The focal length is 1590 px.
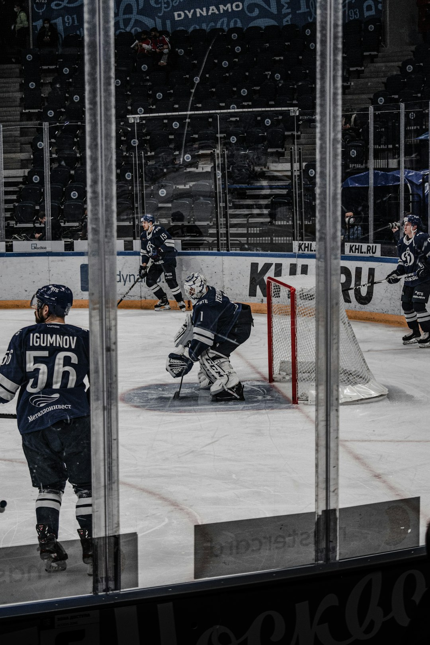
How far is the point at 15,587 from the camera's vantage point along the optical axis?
3506 millimetres

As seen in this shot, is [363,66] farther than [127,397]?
Yes

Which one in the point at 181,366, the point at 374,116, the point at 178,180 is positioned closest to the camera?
the point at 181,366

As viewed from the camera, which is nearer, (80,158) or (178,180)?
(80,158)

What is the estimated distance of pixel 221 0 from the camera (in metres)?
15.2

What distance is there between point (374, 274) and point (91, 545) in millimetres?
12204

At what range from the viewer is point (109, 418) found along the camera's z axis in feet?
11.3

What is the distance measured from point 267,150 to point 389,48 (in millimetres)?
1791

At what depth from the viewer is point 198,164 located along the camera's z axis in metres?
18.4

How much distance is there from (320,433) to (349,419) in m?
5.50

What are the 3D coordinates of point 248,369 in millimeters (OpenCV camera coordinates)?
(255, 357, 12039)

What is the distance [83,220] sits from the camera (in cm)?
384

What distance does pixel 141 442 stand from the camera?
8.29 metres

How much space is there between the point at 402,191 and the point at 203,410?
6.69 metres

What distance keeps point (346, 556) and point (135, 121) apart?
493 inches

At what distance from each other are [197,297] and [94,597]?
20.3 ft

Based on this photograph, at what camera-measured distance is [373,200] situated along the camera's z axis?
16141 mm

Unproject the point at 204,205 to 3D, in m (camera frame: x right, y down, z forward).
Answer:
(-0.13, -1.37, 18.61)

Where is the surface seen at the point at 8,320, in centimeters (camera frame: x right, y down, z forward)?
(-181, -2, 1399)

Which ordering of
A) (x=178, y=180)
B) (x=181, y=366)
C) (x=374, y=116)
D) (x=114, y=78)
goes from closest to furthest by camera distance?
(x=114, y=78)
(x=181, y=366)
(x=374, y=116)
(x=178, y=180)

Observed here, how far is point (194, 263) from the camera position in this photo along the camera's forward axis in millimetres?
17578

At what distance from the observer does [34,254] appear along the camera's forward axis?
44.0 ft
